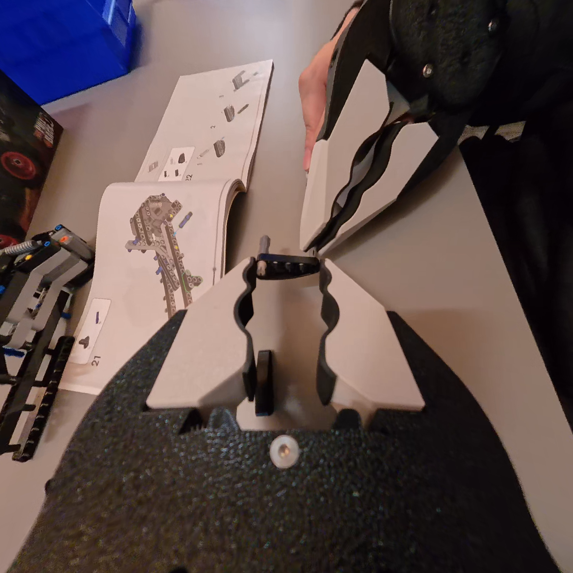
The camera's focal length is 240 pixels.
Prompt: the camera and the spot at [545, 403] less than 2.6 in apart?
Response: No

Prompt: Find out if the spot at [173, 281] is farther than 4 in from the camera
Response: Yes

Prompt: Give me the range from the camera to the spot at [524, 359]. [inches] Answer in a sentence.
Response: The spot at [524, 359] sits about 5.5 in away.

